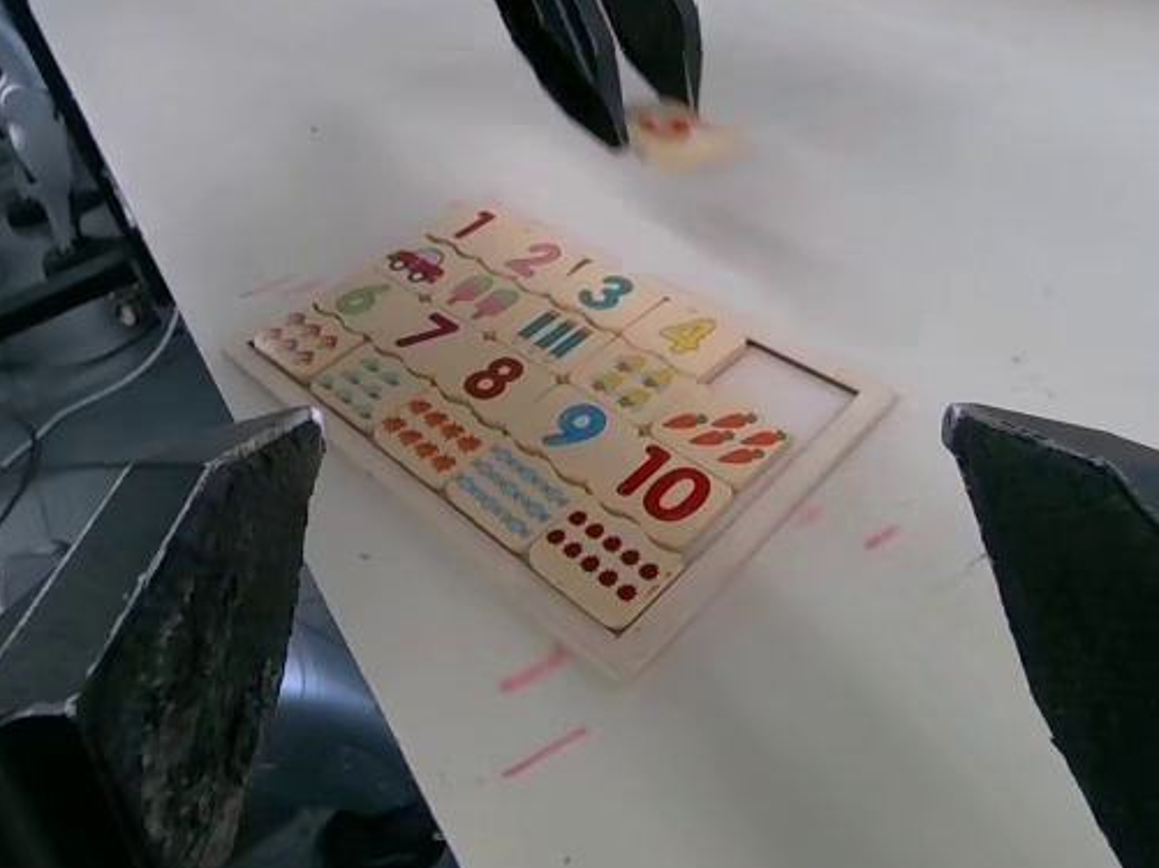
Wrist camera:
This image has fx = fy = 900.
- depth at the ice-lolly picture tile @ (366, 385): 31 cm
- width across the ice-lolly picture tile @ (366, 385): 3 cm
- 3D dist the ice-lolly picture tile @ (366, 385) to the puzzle board @ (581, 420): 8 cm
